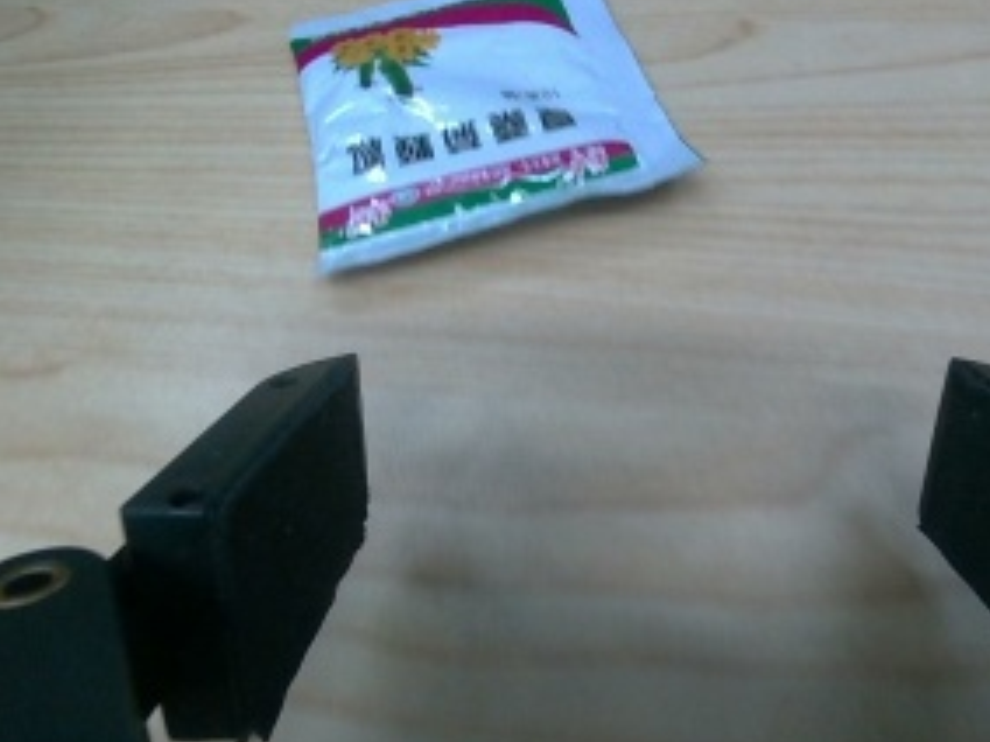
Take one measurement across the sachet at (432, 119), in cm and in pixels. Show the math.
Real size ≈ 6.8 cm
Opposite edges: (314, 150), (639, 66)
Apparent size = sqrt((639 - 314)^2 + (150 - 66)^2) = 336 px
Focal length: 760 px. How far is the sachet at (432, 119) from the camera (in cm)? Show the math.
Depth = focal length * real size / apparent size = 760 * 6.8 / 336 = 15.4 cm
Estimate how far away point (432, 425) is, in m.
0.123
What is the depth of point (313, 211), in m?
0.147
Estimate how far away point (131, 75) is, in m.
0.171
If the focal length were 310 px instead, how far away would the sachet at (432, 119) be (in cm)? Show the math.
Depth = focal length * real size / apparent size = 310 * 6.8 / 336 = 6.3 cm
